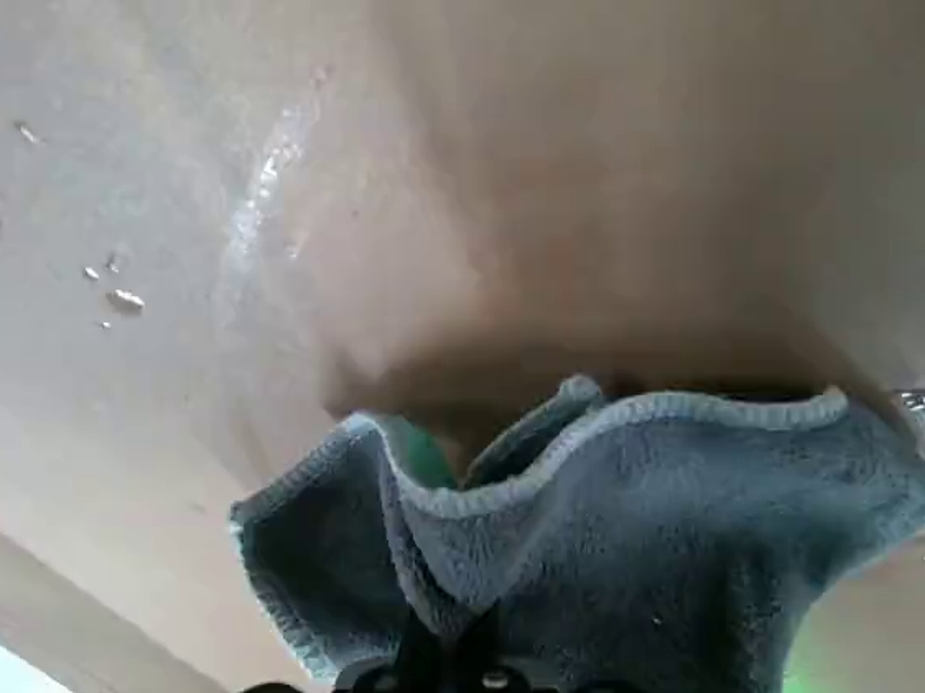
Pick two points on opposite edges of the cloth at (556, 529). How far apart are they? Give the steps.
Physical size: about 13.4 cm
Opposite edges: (278, 480), (837, 579)
Size in pixels = sqrt((837 - 278)^2 + (579 - 480)^2) = 568 px
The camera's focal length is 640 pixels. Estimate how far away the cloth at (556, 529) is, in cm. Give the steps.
Depth = focal length * physical size / size in pixels = 640 * 13.4 / 568 = 15.1 cm
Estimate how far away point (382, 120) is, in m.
0.111
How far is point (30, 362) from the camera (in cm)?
16.3
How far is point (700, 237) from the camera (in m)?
0.122
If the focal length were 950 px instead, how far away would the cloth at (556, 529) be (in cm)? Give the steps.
Depth = focal length * physical size / size in pixels = 950 * 13.4 / 568 = 22.4 cm
